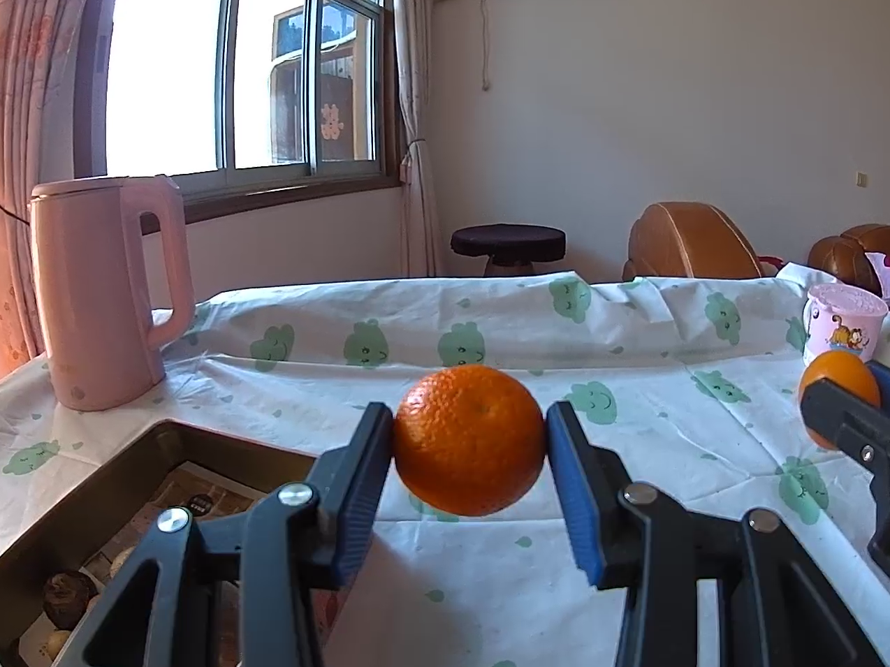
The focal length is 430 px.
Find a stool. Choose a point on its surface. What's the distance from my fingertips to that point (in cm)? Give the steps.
Where the fingertips would meet: pixel (467, 416), depth: about 13.1 cm
Stool: pixel (507, 246), depth: about 202.0 cm
Ahead = object depth - fingertip depth = 202.0 - 13.1 = 188.9 cm
Right of the fingertips: about 18.7 cm
Down from the fingertips: about -31.1 cm
Straight-line distance = sqrt(ahead^2 + right^2 + down^2) = sqrt(188.9^2 + 18.7^2 + (-31.1)^2) = 192.4 cm
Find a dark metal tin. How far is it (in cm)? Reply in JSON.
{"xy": [132, 484], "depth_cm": 18.4}
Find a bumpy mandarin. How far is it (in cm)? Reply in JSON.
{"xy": [471, 438], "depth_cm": 10.5}
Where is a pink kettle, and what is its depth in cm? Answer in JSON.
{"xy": [104, 288], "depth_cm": 28.4}
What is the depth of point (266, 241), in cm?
143.1
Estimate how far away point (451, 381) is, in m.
0.119
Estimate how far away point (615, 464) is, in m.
0.088
